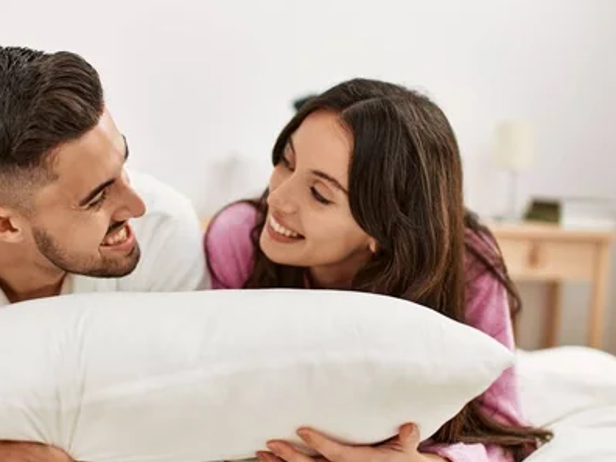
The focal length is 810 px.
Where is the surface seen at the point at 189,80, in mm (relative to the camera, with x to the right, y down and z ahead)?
(-377, -477, 2558)

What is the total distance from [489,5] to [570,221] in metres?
0.79

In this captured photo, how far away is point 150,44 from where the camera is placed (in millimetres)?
2488

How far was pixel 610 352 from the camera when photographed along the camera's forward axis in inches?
109

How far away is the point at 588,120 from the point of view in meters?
2.87

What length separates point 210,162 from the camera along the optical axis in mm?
2594

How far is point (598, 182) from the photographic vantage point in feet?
9.47

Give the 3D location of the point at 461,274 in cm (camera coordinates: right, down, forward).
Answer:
(23, 7, 121)

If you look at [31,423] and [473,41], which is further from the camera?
[473,41]

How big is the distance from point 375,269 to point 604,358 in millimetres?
678

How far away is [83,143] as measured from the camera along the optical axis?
0.97 meters

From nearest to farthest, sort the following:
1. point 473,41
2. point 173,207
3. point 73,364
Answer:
point 73,364 → point 173,207 → point 473,41

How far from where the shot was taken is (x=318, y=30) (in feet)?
8.74

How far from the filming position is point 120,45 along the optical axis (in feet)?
8.02

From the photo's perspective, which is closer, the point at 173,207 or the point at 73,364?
the point at 73,364

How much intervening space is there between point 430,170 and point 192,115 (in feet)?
4.98

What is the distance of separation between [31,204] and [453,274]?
607 millimetres

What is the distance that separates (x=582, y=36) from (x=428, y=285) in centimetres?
200

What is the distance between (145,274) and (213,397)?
337 millimetres

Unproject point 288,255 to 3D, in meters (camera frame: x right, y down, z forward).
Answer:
(-0.03, 0.04, 1.20)

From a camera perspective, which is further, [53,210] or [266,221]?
[266,221]

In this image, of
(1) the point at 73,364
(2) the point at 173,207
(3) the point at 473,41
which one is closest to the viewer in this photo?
(1) the point at 73,364

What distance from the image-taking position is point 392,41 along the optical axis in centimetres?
272
